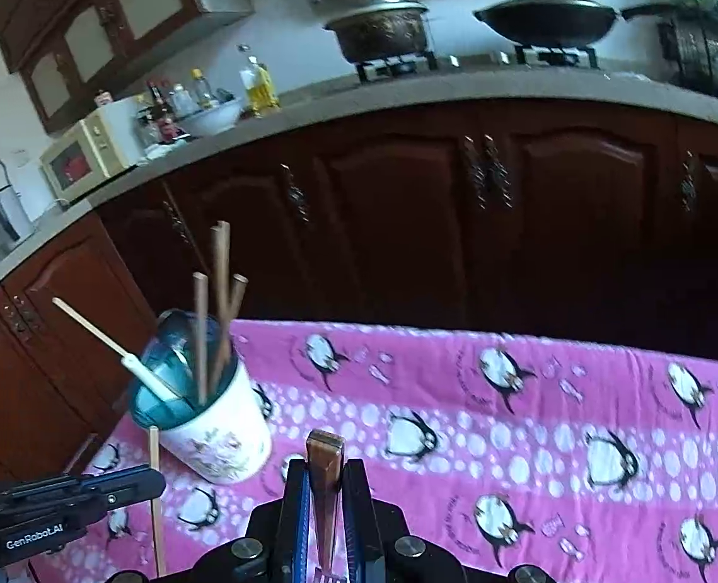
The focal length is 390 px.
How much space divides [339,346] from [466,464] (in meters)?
0.184

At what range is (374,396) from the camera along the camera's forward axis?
0.387 metres

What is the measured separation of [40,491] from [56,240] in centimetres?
113.3

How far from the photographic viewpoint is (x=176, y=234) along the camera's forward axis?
41.41 inches

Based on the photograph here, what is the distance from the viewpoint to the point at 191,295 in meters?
1.194

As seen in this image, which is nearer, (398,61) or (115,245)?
(398,61)

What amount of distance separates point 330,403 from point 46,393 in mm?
1078

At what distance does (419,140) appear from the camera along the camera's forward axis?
713mm

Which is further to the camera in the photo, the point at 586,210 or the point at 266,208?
the point at 266,208

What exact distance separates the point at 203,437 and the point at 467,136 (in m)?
0.657

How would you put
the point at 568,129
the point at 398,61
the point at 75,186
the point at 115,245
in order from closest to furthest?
the point at 568,129
the point at 398,61
the point at 115,245
the point at 75,186

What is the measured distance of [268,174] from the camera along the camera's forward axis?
2.806ft

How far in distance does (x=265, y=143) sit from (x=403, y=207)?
33.0cm

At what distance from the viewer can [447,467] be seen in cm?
31.0

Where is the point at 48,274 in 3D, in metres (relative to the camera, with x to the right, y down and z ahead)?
(-0.949, -0.110, 0.935)

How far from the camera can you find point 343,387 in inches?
15.89

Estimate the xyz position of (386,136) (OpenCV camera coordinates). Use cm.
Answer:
(5.9, -30.9, 72.7)

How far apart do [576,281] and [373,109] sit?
533 millimetres

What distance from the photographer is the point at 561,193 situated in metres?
0.663

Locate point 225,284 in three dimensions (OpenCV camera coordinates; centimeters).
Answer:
(-10.2, -0.8, 29.0)

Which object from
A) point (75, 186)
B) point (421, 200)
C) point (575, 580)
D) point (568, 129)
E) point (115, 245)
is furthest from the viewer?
point (75, 186)

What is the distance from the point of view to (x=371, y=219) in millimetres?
850

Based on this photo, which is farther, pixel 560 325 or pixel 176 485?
pixel 560 325
